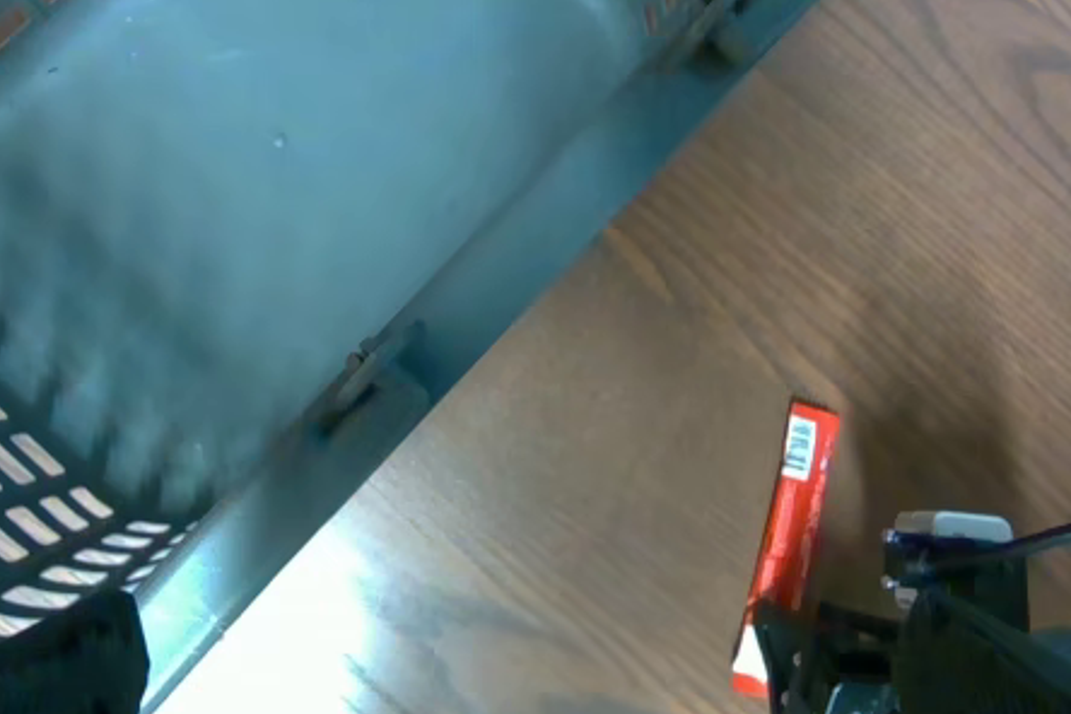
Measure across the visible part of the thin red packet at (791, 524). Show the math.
Physical size: about 16.2 cm
Opposite edges: (752, 696), (818, 407)
Size in the image = sqrt((818 - 752)^2 + (696 - 407)^2) = 296 px
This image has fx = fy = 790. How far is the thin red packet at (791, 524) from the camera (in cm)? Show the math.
Distance from the camera = focal length * physical size / size in the image = 790 * 16.2 / 296 = 43.2 cm
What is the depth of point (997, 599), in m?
0.306
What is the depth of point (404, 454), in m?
0.416
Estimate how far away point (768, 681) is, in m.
0.390
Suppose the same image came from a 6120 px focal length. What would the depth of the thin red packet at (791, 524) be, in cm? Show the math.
Distance from the camera = focal length * physical size / size in the image = 6120 * 16.2 / 296 = 334.9 cm
